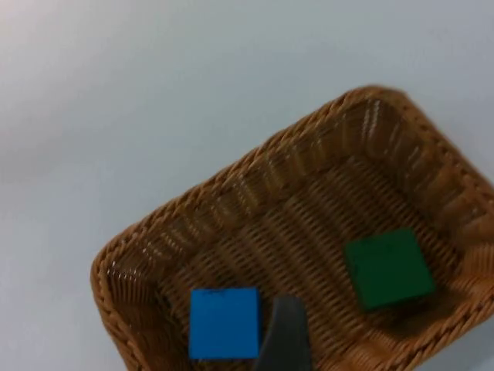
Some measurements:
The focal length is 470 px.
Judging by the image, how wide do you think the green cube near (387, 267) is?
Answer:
2.1 inches
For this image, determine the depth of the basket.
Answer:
14.7 inches
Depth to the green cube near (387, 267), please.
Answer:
13.4 inches
